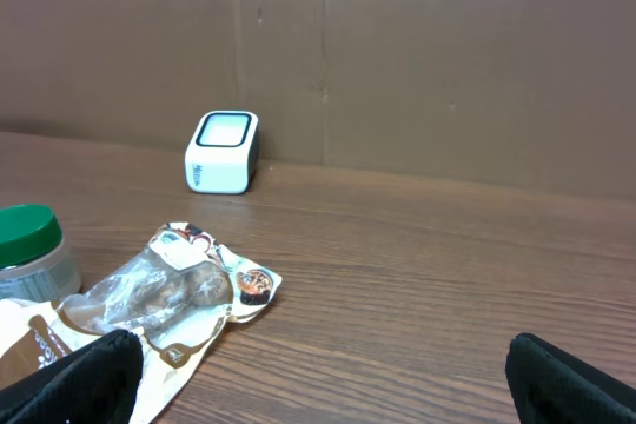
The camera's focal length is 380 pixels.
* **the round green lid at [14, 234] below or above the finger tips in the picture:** above
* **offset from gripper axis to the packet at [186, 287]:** 4.8 in left and 4.9 in down
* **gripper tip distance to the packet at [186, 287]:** 10.4 in
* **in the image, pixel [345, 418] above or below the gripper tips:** below
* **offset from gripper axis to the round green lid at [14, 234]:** 9.8 in left and 2.8 in down
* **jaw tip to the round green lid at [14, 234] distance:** 12.7 in
